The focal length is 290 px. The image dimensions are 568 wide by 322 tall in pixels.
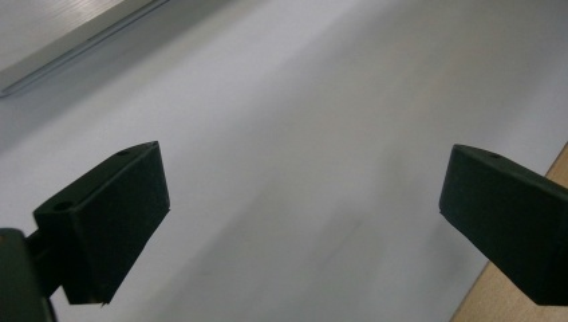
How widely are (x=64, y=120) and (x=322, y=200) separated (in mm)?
153

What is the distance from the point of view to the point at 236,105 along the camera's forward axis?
161 millimetres

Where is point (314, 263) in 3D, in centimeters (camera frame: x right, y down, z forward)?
(1.2, 4.1, 11.7)

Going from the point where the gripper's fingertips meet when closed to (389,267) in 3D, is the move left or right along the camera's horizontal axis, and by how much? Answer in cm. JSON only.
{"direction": "right", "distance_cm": 3.2}

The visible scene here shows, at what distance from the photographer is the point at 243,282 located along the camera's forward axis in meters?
0.115

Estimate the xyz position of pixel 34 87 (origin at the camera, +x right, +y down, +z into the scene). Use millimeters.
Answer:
(-156, -46, 180)

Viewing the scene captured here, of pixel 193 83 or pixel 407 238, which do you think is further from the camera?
pixel 193 83

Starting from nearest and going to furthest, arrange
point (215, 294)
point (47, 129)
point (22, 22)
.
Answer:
point (215, 294) < point (47, 129) < point (22, 22)

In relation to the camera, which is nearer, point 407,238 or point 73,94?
point 407,238

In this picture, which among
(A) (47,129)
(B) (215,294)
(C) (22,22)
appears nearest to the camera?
(B) (215,294)

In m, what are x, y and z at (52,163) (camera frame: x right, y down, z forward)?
(-0.122, 0.001, 0.152)

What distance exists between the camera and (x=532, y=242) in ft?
0.218

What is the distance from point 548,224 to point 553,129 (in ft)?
0.356

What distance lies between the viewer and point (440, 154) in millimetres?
137

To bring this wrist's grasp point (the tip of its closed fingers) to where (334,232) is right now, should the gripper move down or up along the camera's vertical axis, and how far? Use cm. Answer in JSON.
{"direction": "down", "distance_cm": 2.8}

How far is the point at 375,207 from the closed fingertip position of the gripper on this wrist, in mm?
38

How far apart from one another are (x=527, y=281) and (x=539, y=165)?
0.090 m

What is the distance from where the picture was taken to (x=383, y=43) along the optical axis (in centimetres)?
17.4

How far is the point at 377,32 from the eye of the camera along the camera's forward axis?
0.179 metres

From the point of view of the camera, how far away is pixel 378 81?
16.1cm

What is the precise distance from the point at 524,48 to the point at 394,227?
0.136 metres

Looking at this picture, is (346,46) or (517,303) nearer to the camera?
(517,303)

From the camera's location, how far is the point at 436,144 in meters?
0.140

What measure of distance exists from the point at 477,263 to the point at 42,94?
0.809 feet

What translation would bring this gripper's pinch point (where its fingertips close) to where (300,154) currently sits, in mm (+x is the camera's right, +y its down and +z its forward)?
(-2, -5, 31)

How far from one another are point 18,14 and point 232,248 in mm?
220

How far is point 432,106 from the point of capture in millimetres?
150
